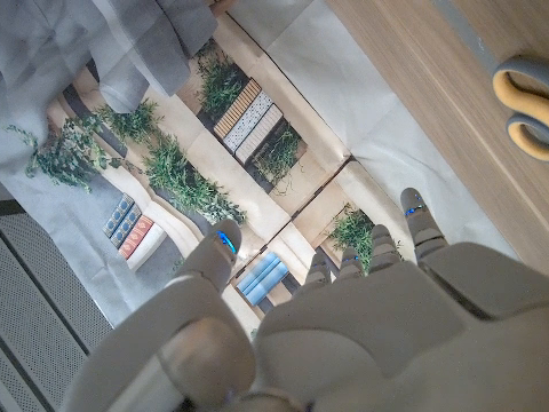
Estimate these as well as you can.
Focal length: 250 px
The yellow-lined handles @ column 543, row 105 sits 164 mm from the camera.
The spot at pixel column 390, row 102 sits 458 mm from the camera.
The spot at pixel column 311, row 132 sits 497 mm from the camera.
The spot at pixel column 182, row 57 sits 531 mm from the camera.
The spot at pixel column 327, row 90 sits 476 mm from the camera.
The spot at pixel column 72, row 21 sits 646 mm from the camera.
